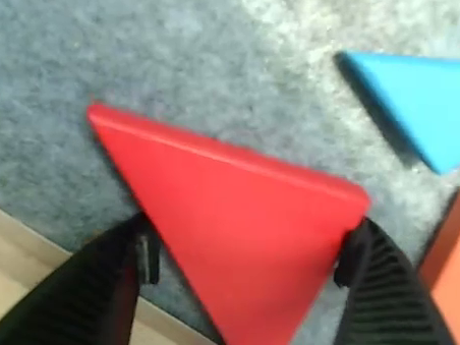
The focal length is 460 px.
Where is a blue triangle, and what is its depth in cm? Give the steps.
Pixel: (447, 104)
Endpoints: (421, 156), (428, 58)
Size in the image = √((428 − 421)² + (156 − 58)²) = 98 px
Actual size ≈ 2.1 cm
Distance = focal length × actual size ÷ size in the image = 460 × 2.1 ÷ 98 = 9.9 cm
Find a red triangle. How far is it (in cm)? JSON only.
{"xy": [252, 226], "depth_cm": 10.8}
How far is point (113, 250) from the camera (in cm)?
10.2
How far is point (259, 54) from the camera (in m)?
0.101
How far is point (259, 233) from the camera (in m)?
0.109
